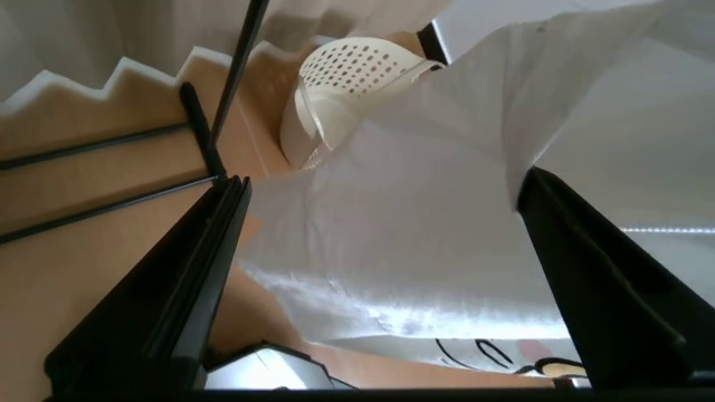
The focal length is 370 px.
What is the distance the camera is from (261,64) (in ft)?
3.935

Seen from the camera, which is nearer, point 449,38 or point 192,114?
point 192,114

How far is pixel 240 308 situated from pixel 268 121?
1.887 feet

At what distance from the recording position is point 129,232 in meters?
0.914

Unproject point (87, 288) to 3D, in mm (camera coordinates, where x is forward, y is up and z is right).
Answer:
(856, -210, -634)

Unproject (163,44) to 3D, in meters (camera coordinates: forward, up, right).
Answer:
(0.876, 0.382, -0.462)

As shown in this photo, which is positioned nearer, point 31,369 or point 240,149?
point 31,369

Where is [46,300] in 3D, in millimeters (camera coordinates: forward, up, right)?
(821, -229, -703)

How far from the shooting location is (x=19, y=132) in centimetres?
85.3

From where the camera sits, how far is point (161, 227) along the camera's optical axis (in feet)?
3.102

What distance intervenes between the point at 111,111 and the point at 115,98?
37 mm

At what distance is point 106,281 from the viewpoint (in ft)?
2.843

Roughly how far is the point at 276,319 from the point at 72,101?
0.781 metres

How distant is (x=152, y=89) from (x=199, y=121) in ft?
0.509

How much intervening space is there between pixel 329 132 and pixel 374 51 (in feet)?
0.927

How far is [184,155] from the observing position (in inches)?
39.87

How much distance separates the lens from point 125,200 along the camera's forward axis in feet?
3.013

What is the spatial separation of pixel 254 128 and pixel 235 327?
58.6cm

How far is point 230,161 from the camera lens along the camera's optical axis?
106.8cm

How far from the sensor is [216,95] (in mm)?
1081
